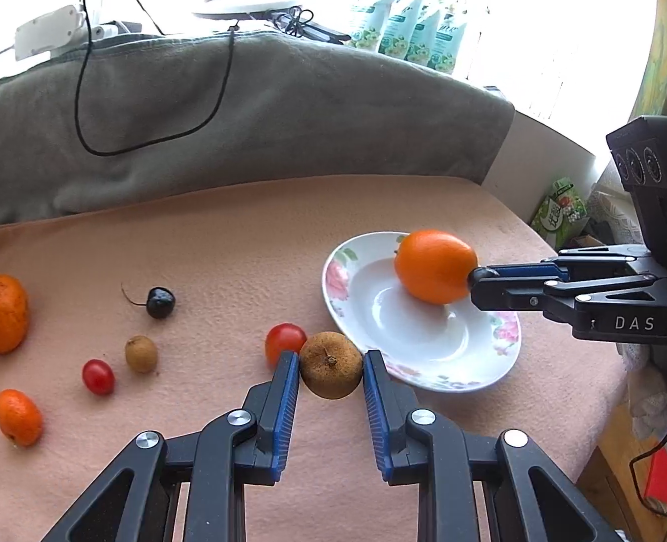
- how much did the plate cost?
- i can't tell what the plate cost from a photo.
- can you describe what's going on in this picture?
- a dark gripper in the foreground is holding a round brown fruit over a pinkish-tan surface, while another gripper marked "das" reaches in from the right beside an orange fruit at a white floral plate. several small round fruits in red, brown, black and orange are scattered to the left. behind them there's a grey fabric cover with a black cable hanging over it.
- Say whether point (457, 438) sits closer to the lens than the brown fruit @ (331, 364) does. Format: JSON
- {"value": true}
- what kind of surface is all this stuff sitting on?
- a flat pinkish-tan surface
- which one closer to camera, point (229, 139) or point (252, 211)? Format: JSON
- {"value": "point (229, 139)"}
